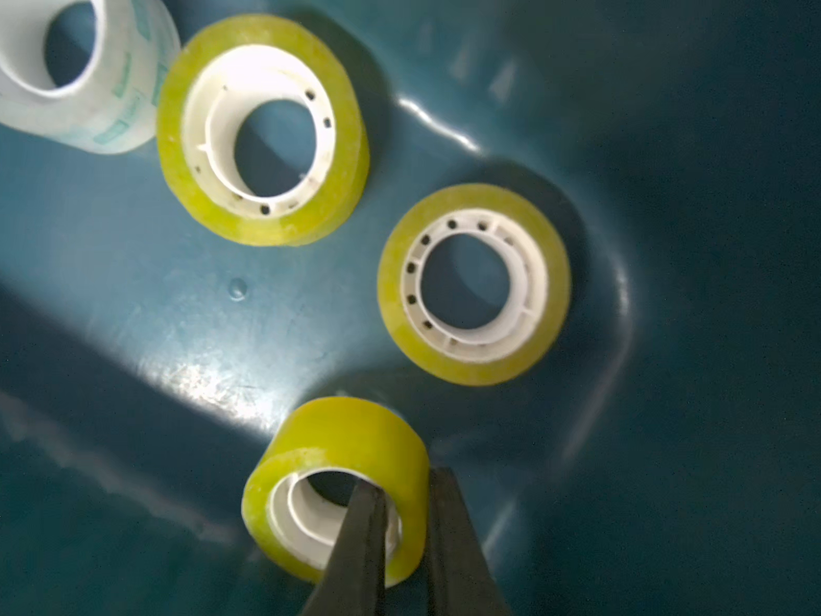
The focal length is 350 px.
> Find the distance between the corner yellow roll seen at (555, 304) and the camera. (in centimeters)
8.9cm.
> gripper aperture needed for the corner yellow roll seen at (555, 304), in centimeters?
4.9cm.
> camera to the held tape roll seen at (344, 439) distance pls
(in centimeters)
8.5cm.
